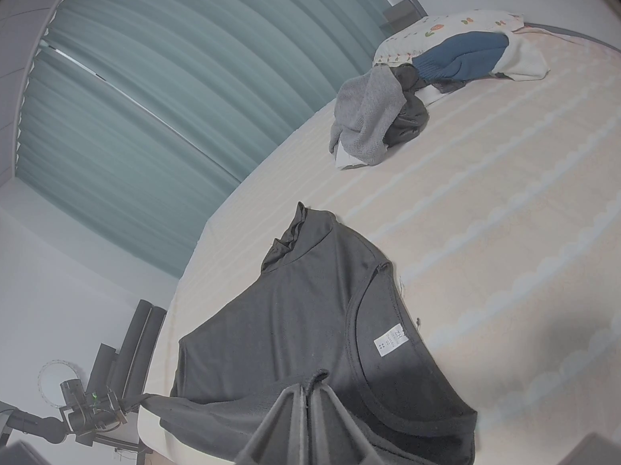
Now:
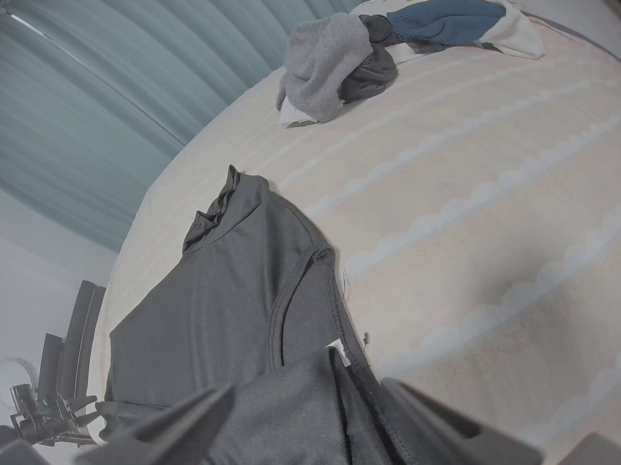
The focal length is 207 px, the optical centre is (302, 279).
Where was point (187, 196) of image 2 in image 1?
[255, 227]
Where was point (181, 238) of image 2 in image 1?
[258, 261]
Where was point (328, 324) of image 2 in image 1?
[390, 315]
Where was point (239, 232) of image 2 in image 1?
[313, 254]
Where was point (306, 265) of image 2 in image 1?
[372, 275]
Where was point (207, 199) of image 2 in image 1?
[278, 229]
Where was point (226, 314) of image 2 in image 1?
[307, 315]
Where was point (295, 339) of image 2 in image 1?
[366, 327]
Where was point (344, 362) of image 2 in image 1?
[403, 339]
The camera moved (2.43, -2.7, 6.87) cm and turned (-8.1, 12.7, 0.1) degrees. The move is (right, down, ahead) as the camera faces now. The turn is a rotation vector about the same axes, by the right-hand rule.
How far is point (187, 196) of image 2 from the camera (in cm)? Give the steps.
Same point in image 1: (255, 227)
Lens distortion: too large to triangulate
Depth ≈ 48.7 cm
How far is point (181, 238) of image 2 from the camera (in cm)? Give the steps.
Same point in image 1: (258, 261)
Lens distortion: too large to triangulate
Depth ≈ 38.2 cm
